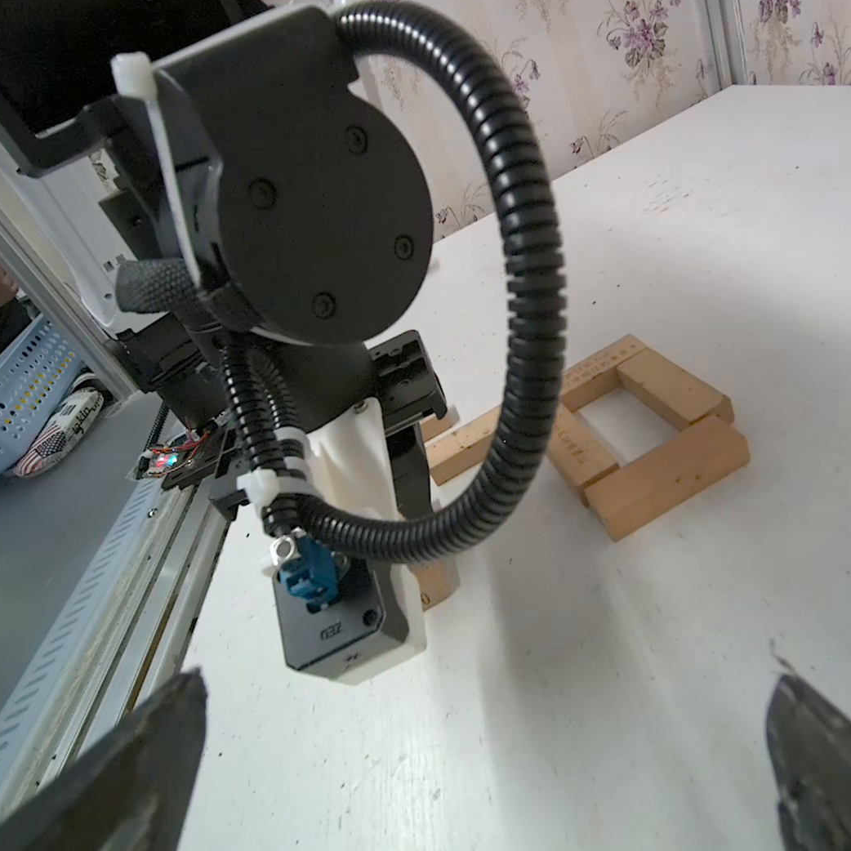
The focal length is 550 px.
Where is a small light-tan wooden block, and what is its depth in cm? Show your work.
Pixel: (704, 453)
Edge pixels: (598, 517), (738, 433)
Apparent span = √((738 - 598)² + (517 - 433)²) = 163 px
Physical span ≈ 7.6 cm
Distance from the camera = focal length × physical span / apparent span = 550 × 7.6 / 163 = 25.6 cm
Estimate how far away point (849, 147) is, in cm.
46.1
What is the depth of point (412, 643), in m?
0.175
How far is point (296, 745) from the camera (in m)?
0.249
